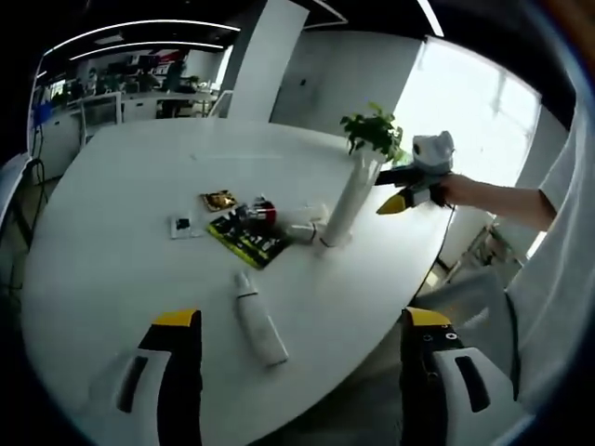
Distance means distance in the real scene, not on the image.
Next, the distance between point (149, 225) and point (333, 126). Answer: I get 3.074 metres.
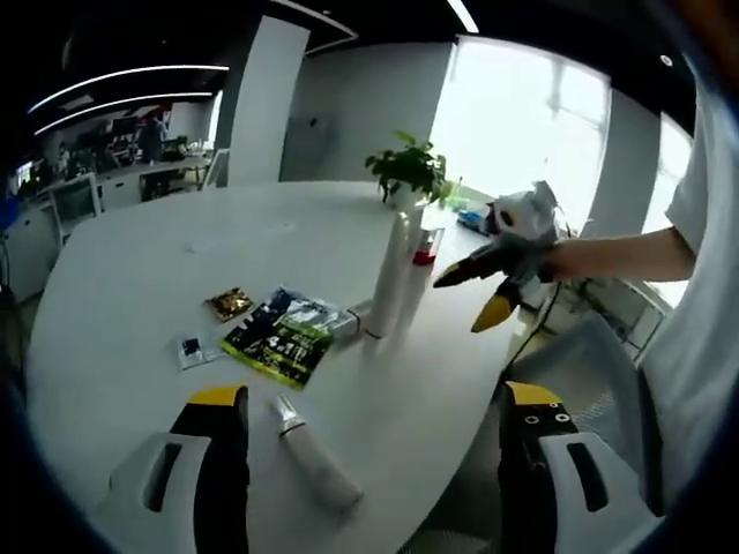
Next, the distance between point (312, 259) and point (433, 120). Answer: I get 2.489 metres.
